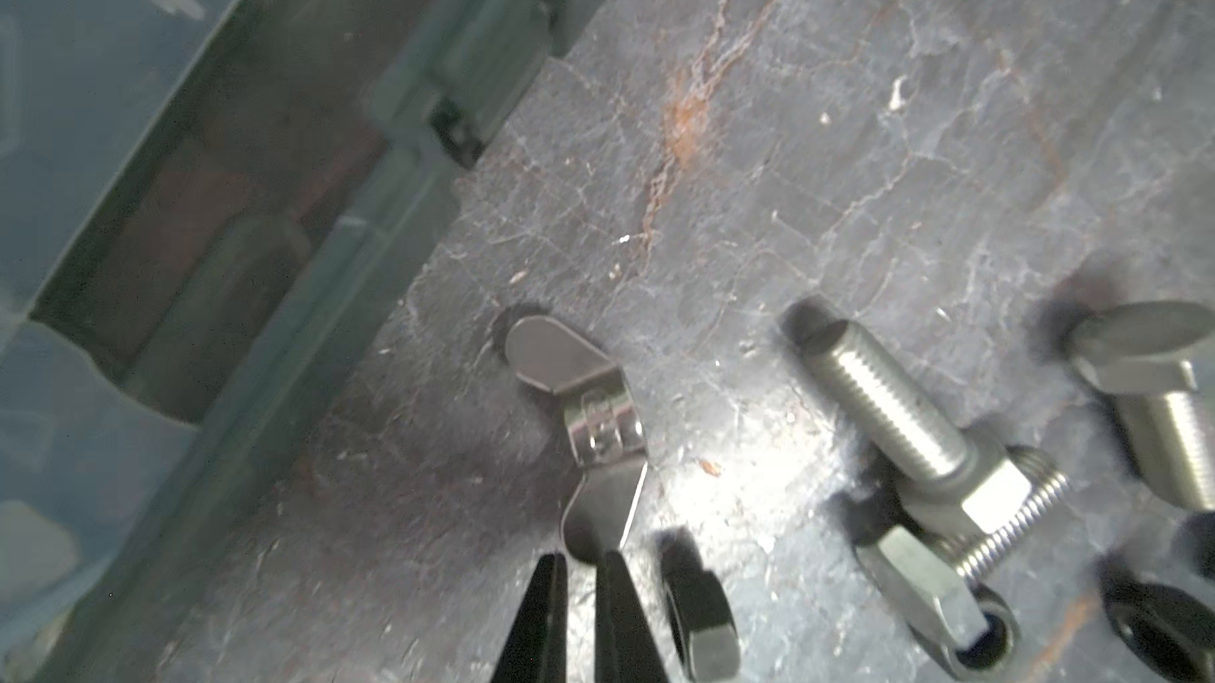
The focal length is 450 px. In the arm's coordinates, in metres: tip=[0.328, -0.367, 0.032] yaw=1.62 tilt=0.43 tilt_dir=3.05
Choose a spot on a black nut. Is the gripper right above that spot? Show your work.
Black nut: at (701, 619)
Going straight down, the gripper lands at: (570, 549)
Offset right in the image: about 0.028 m
Offset up in the image: about -0.011 m
Image right, in the arm's axes = (cos(yaw), sin(yaw)) = (cos(1.62), sin(1.62)) = (-0.049, 0.999)
Image up, in the arm's axes = (-sin(yaw), cos(yaw)) = (-0.999, -0.049)
Move = offset right * image right + offset up * image up = 0.028 * (-0.049, 0.999) + (-0.011) * (-0.999, -0.049) = (0.010, 0.029) m
New position = tip + move = (0.328, -0.367) + (0.010, 0.029) = (0.338, -0.338) m
Distance to move = sqrt(0.010^2 + 0.029^2) = 0.031 m
Lined up (within 0.02 m)? 0.031 >= 0.02, so no
